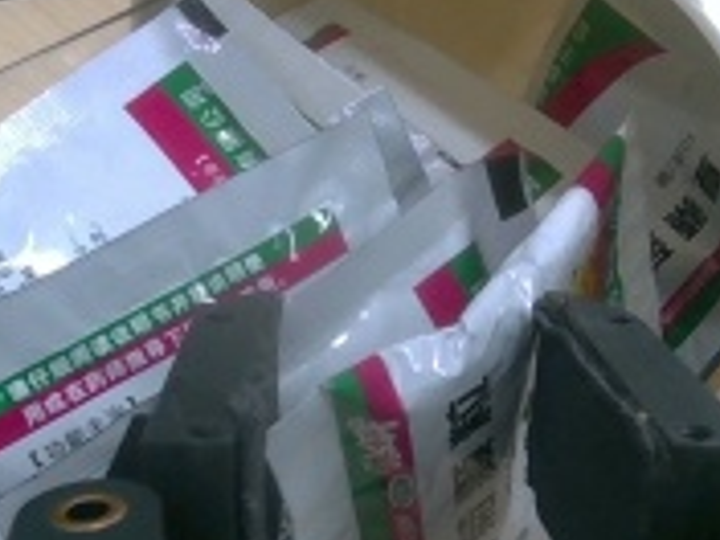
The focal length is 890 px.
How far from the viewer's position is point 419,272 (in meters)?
0.12

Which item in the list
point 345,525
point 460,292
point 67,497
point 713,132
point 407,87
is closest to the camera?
point 67,497

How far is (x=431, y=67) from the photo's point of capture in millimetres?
191

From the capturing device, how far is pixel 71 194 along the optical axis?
0.14 m

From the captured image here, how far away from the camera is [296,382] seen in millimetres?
97

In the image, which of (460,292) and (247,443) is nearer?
(247,443)

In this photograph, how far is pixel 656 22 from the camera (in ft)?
0.57

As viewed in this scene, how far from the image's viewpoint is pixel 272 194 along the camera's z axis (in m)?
0.12

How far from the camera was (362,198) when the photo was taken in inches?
4.85

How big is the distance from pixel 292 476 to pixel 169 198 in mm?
79

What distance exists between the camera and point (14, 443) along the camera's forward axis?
104mm

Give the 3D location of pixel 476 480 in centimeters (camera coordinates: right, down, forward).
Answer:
(1.2, 2.2, 9.2)

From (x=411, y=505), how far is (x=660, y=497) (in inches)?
1.33

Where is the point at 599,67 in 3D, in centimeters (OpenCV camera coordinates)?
(4.8, -4.1, 18.3)

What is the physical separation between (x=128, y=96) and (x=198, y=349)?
0.08 m

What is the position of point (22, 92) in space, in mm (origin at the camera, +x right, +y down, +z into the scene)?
(-58, -30, 151)

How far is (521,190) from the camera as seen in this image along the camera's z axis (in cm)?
12.1

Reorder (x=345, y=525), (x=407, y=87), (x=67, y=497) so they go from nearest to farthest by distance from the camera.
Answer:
(x=67, y=497) < (x=345, y=525) < (x=407, y=87)

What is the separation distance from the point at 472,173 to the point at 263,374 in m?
0.06

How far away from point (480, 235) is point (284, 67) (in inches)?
2.12

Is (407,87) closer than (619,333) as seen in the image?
No

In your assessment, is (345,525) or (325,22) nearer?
(345,525)
